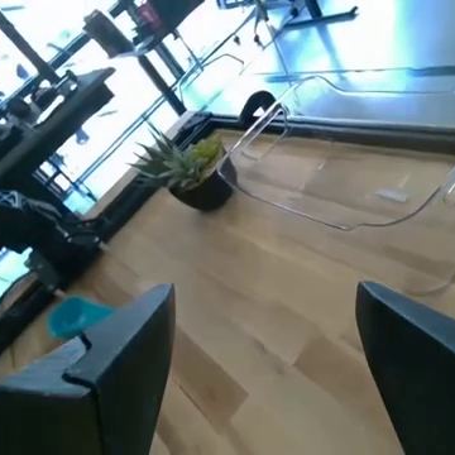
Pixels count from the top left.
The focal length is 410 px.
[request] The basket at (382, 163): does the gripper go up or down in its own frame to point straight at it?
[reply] down
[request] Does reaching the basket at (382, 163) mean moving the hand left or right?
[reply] right
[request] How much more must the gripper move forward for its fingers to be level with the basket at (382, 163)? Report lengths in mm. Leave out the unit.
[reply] 379
